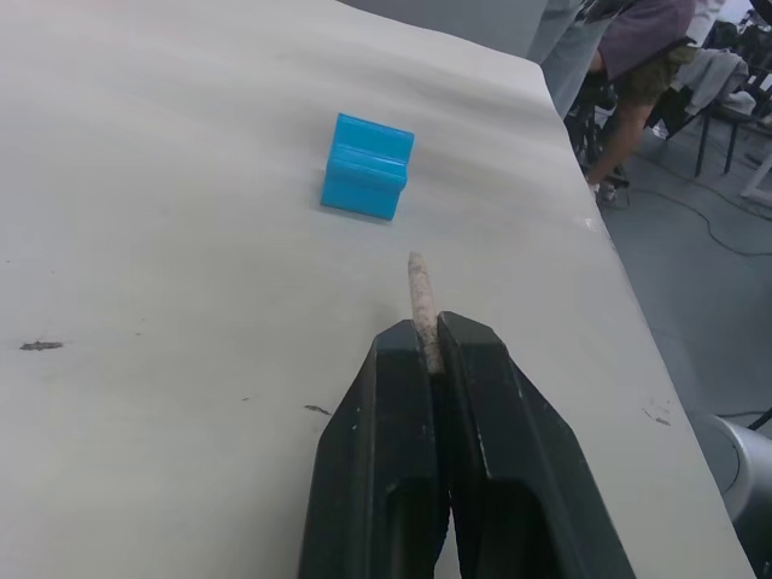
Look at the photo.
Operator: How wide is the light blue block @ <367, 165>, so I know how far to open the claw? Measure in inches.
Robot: Something like 1.1 in.
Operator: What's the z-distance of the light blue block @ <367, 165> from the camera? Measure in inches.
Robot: Looks like 6.5 in.
